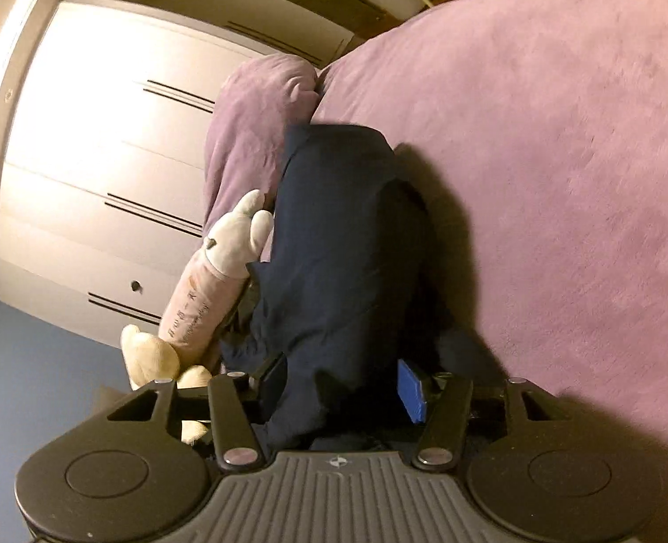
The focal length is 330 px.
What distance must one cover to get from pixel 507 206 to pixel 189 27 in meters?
2.303

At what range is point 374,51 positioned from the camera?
1.554 feet

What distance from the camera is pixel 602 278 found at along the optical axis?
101mm

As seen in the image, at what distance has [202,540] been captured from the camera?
0.109 ft

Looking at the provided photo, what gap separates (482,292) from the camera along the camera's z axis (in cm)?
16.0

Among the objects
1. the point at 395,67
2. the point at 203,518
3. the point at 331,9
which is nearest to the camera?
the point at 203,518

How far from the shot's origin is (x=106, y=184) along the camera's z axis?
183.8cm

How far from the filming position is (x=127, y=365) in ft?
2.736

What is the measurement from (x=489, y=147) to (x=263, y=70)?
739mm

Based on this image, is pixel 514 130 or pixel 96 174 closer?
pixel 514 130

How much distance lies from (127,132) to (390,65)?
2.088 metres

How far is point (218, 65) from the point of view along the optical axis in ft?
5.635

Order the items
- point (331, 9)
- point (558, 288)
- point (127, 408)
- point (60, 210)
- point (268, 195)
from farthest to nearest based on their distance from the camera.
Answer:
point (331, 9) > point (60, 210) > point (268, 195) > point (558, 288) > point (127, 408)

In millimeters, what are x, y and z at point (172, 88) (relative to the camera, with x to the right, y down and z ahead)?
(-1037, -1189, 1706)

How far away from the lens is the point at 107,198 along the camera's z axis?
187.9cm

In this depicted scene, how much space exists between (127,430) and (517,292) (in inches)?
6.29

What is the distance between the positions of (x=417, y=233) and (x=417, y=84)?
231 millimetres

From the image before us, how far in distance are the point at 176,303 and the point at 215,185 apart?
32.9cm

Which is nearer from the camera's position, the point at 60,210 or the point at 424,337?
the point at 424,337

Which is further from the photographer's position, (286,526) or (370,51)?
(370,51)

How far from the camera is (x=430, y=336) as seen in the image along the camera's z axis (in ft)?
0.486

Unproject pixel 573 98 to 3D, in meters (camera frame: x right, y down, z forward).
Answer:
(0.132, -0.097, 0.128)

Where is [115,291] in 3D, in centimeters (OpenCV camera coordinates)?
(-170.9, 14.4, 217.8)
